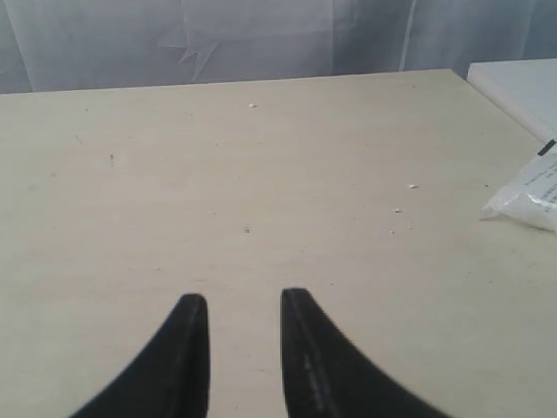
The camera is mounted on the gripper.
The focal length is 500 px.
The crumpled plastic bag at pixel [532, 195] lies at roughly 405 millimeters from the camera.
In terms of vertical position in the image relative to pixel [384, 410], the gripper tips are further up.
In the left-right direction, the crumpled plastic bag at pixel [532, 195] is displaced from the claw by 235 millimeters to the right.
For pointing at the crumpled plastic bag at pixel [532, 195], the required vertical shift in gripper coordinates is down.
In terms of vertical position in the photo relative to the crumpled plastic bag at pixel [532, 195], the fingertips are further down.
